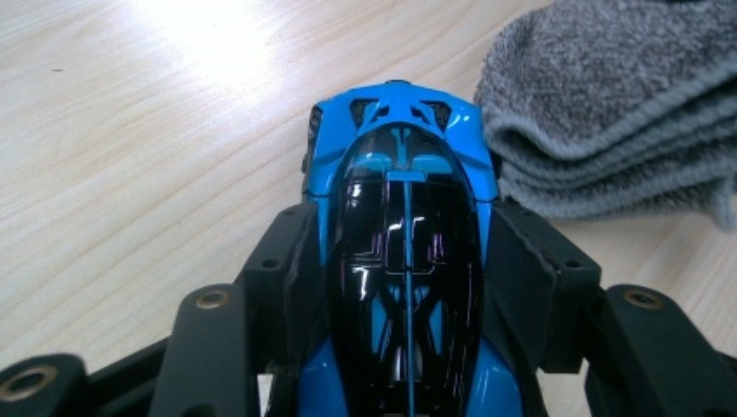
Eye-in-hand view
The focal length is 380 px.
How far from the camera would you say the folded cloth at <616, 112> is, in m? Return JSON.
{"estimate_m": 0.111}
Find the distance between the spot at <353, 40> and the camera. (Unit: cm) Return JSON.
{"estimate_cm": 19.5}
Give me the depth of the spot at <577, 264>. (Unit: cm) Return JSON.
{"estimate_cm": 6.7}
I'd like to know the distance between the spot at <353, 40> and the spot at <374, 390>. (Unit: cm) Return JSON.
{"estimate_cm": 17.2}
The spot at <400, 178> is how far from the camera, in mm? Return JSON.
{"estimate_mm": 97}
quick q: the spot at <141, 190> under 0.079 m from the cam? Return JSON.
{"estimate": false}
